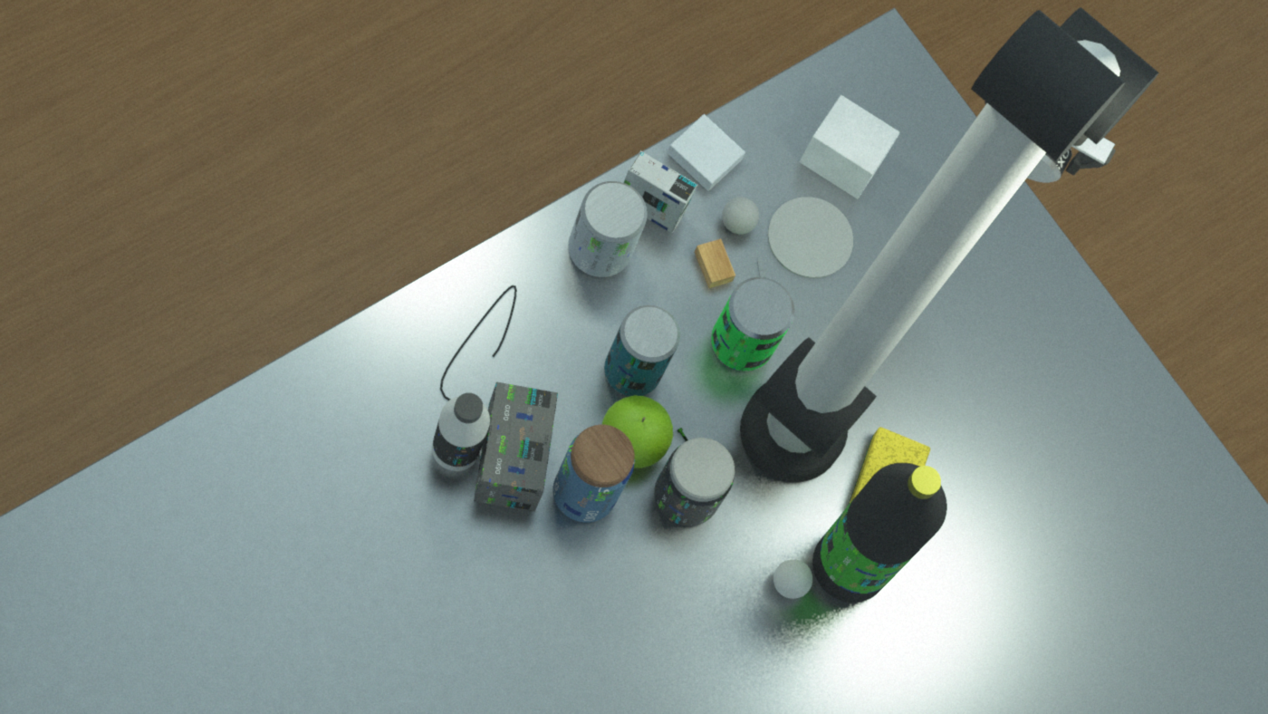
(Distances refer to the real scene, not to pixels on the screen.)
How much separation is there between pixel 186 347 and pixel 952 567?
1.247 m

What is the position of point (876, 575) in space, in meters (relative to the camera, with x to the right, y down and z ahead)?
(0.258, 0.233, 2.707)

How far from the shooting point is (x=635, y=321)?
9.032 feet

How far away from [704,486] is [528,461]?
0.624ft

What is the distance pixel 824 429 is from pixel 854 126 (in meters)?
0.413

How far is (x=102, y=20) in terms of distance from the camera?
372.2cm

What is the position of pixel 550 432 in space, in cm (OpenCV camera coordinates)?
(-9.0, 8.2, 274.4)

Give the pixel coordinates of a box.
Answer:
(849,147)

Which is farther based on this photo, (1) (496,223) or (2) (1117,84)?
(1) (496,223)

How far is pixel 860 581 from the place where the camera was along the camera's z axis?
8.967 feet

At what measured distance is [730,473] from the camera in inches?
107.59

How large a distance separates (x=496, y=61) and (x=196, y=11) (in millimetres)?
448

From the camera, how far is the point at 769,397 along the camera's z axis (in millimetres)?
2732

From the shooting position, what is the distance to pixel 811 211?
2966 millimetres

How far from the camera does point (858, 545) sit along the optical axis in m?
2.660

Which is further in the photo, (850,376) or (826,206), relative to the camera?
(826,206)

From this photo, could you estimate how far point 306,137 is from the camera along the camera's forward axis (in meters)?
3.711

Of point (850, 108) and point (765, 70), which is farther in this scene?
point (765, 70)
